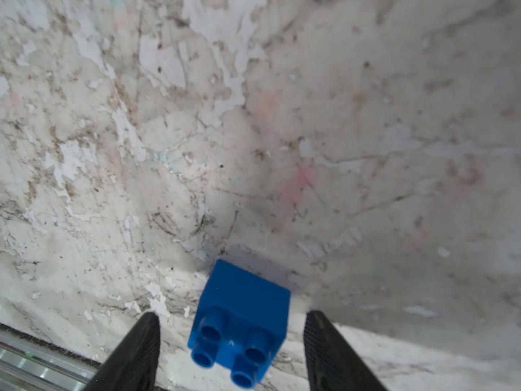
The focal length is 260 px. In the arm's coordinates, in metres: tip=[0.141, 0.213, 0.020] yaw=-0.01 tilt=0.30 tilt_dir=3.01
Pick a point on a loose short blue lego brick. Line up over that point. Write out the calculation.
Loose short blue lego brick: at (239, 322)
Going straight down, the gripper lands at: (226, 329)
Error right in the image ≈ 0.005 m
Error up in the image ≈ 0.008 m
Image right, in the arm's axes = (cos(yaw), sin(yaw)) = (cos(-0.01), sin(-0.01)) = (1.000, -0.010)
Image up, in the arm's axes = (-sin(yaw), cos(yaw)) = (0.010, 1.000)
Move = error right * image right + error up * image up = 0.005 * (1.000, -0.010) + 0.008 * (0.010, 1.000) = (0.005, 0.008) m
Goal = tip + move = (0.141, 0.213) + (0.005, 0.008) = (0.146, 0.221) m
Distance to move = sqrt(0.005^2 + 0.008^2) = 0.009 m
Lined up to begin with (within 0.02 m)? 0.009 < 0.02, so yes
